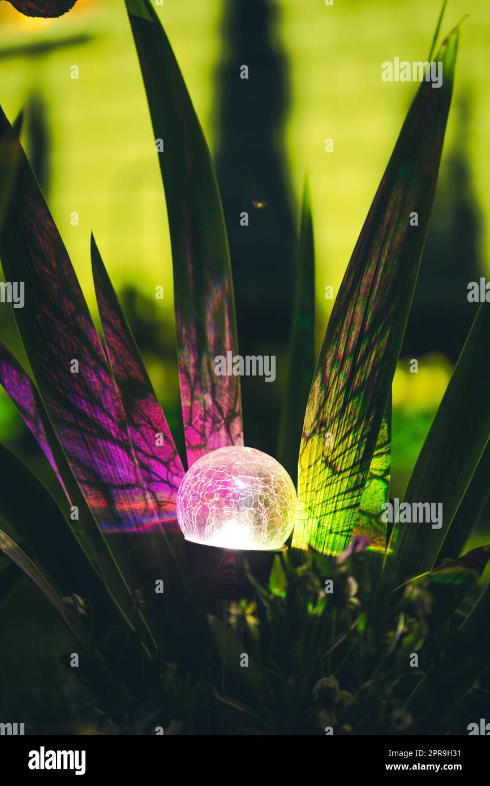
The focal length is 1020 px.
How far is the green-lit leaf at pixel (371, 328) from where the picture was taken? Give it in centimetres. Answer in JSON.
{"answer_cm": 69.9}

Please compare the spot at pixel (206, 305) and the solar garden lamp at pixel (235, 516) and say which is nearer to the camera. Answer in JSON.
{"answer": "solar garden lamp at pixel (235, 516)"}

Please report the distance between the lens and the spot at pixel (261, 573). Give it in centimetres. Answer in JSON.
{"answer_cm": 65.9}

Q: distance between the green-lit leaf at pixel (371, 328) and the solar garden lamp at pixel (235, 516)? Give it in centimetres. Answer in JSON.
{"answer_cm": 15.9}

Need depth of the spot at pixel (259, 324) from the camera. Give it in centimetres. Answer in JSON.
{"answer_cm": 92.1}

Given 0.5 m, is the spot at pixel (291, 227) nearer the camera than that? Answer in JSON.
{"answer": false}

